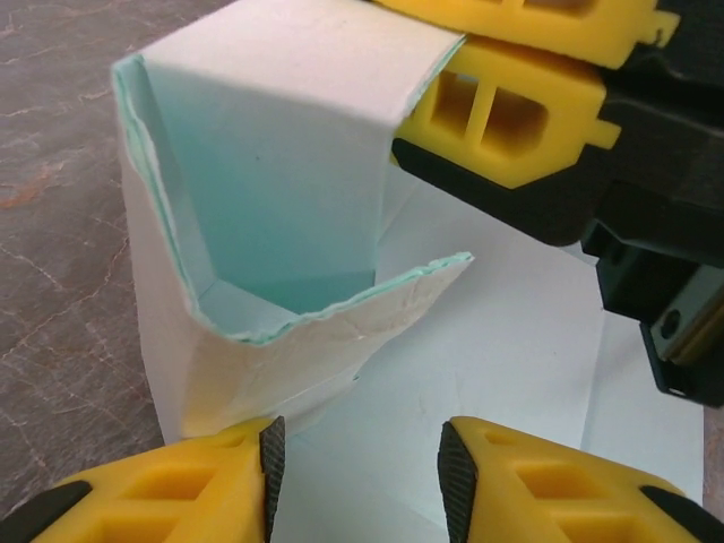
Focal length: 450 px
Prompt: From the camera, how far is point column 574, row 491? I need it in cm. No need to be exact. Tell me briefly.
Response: About 7 centimeters.

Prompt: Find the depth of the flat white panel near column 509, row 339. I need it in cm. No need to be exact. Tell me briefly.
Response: The camera is 18 centimeters from the flat white panel near column 509, row 339.

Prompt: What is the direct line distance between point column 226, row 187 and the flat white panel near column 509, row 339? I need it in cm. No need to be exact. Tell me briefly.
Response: Somewhere around 14 centimeters.

